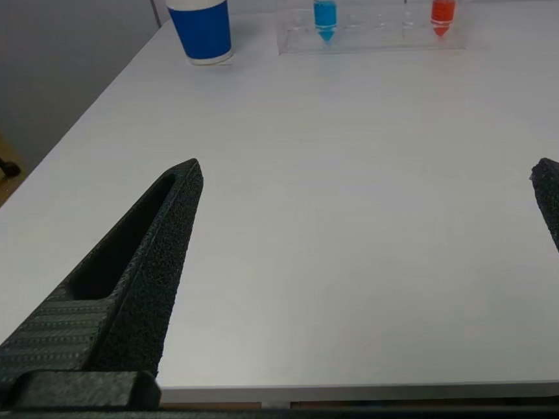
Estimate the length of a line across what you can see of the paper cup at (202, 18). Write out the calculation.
Real size ~ 6.5 cm
Edges: (173, 21), (228, 16)
Apparent size = sqrt((228 - 173)**2 + (21 - 16)**2) = 55 px
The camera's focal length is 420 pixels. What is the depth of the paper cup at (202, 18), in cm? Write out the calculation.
Depth = focal length * real size / apparent size = 420 * 6.5 / 55 = 49.6 cm
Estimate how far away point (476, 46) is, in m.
0.54
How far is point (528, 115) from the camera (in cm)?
40.5
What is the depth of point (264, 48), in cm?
56.4
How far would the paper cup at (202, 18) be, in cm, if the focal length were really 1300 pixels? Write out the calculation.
Depth = focal length * real size / apparent size = 1300 * 6.5 / 55 = 153.6 cm
